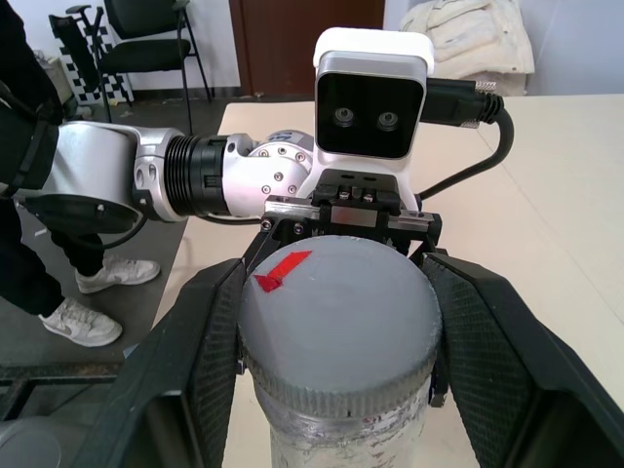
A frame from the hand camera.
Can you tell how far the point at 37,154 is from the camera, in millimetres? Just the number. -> 237
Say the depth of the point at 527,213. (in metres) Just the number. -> 0.425
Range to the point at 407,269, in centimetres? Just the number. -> 9.9
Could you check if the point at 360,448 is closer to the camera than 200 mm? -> Yes.
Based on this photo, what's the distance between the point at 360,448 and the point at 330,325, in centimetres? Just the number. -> 2.7
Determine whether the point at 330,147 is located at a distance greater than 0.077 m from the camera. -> Yes.
